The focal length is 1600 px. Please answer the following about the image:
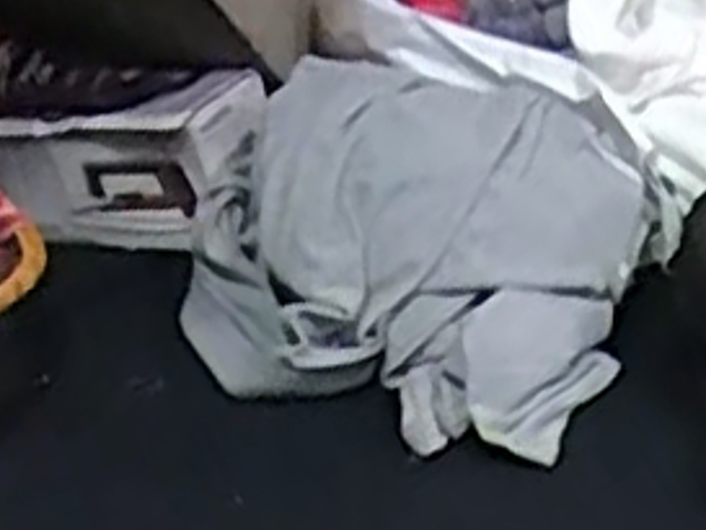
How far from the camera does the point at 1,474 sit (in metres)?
1.026

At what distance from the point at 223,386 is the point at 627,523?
1.018ft

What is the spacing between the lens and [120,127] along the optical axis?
1227 mm

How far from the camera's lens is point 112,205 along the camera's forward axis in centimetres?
126.2

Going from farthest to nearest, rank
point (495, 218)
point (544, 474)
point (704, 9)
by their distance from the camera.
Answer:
point (704, 9) → point (495, 218) → point (544, 474)

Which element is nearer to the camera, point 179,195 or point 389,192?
point 389,192

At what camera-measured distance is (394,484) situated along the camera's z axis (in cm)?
99.6

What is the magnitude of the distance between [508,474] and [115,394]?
28.3 centimetres

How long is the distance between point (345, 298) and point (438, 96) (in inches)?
7.47

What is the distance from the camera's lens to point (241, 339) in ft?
3.635

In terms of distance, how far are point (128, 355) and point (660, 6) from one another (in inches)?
19.14

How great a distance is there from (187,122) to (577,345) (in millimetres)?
375

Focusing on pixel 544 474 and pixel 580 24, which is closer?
pixel 544 474

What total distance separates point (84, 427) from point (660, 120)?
0.476 m

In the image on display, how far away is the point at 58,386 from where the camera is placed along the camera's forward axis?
3.612 ft

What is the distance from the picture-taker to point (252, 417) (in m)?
1.066

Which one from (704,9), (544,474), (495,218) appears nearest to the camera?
(544,474)

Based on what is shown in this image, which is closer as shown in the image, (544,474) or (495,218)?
(544,474)

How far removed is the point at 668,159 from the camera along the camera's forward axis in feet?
3.841

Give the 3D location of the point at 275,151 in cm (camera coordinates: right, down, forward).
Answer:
(-5.4, -8.0, 112.2)

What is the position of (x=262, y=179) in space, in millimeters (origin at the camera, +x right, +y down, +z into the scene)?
(-64, -60, 1133)

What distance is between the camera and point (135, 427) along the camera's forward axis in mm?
1074

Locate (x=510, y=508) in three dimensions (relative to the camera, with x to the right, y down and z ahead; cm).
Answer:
(9.5, 14.7, 96.0)
